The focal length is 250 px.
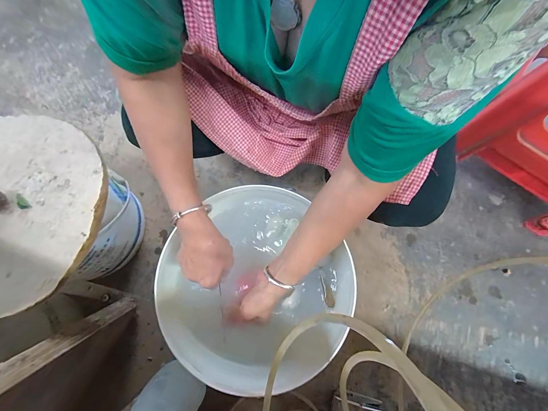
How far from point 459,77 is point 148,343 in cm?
74.5

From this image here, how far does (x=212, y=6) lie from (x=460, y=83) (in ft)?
0.671

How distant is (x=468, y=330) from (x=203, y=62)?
0.797m

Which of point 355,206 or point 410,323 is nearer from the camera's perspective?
point 355,206

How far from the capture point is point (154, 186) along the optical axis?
27.45 inches

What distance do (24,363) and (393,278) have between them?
2.225 ft

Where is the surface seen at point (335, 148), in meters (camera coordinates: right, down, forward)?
(0.086, -0.079, 0.346)

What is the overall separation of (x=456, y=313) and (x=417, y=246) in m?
0.179

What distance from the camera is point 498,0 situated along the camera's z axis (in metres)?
0.124

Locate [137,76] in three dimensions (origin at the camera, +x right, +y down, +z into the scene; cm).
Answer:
(-15.0, -14.2, 28.0)

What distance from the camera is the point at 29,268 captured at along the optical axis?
0.353 meters

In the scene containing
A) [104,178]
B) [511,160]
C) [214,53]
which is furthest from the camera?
[511,160]

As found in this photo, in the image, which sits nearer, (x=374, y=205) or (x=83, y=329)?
(x=374, y=205)

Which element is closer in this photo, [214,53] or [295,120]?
[214,53]

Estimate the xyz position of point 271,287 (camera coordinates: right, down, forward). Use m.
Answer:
(-0.003, 0.123, 0.374)

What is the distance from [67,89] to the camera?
773 millimetres

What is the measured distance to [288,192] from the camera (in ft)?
1.329

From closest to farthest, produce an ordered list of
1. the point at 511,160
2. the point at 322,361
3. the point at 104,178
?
the point at 322,361 → the point at 104,178 → the point at 511,160

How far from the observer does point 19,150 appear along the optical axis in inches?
15.85

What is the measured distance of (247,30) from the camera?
230 mm

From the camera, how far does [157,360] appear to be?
23.49 inches

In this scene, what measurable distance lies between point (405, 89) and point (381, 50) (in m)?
0.034

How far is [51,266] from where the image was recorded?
35.2cm
